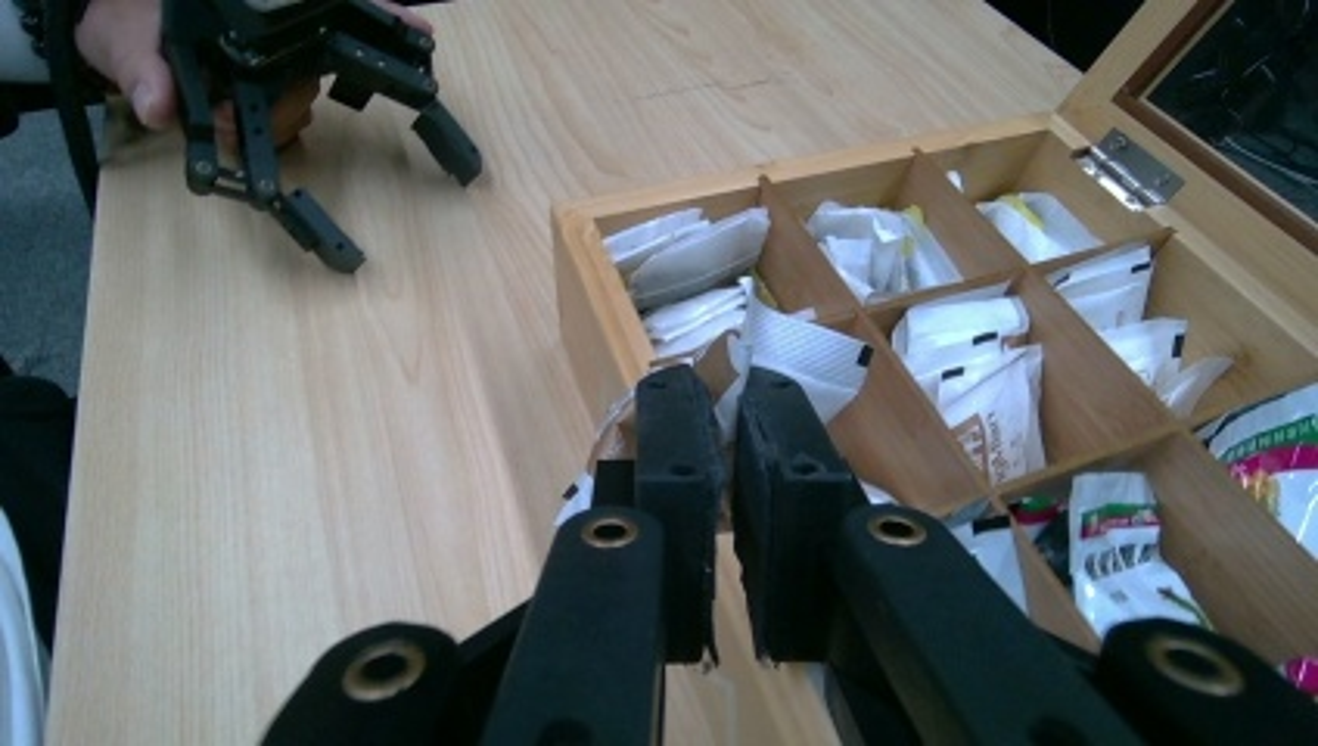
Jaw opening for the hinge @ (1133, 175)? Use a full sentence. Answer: In reality, the hinge @ (1133, 175) is 1.9cm wide.
